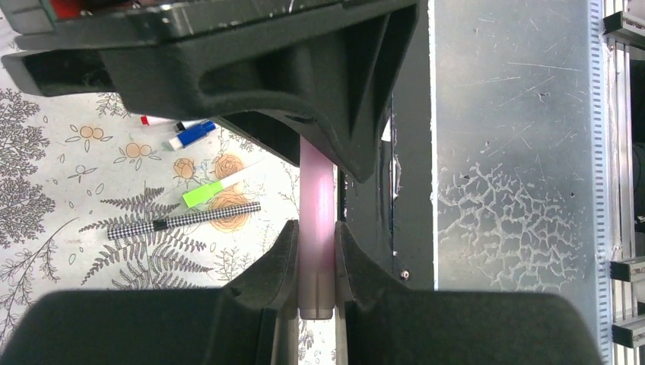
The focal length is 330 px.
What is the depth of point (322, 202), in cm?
12.9
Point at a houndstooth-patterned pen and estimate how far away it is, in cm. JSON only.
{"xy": [140, 228], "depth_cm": 28.1}
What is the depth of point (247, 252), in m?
0.317
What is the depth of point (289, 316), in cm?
7.6
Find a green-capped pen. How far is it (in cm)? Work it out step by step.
Position in the image: (195, 197)
Edges: (185, 201), (253, 171)
Apparent span = √((253 - 185)² + (201 - 171)²) = 74 px
Real span ≈ 6.8 cm
Distance = focal length × real span / apparent span = 330 × 6.8 / 74 = 30.3 cm
